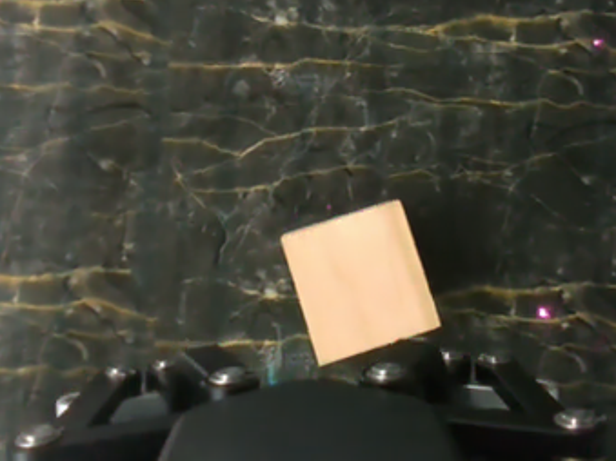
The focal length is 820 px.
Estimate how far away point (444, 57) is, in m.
0.453
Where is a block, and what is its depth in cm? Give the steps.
Position in the image: (351, 258)
Opposite edges: (340, 218), (380, 344)
Span in the image = sqrt((380 - 340)**2 + (344 - 218)**2) = 132 px
Physical span ~ 6.0 cm
Distance from the camera = focal length * physical span / span in the image = 820 * 6.0 / 132 = 37.3 cm
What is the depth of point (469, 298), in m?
0.438
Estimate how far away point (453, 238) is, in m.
0.442
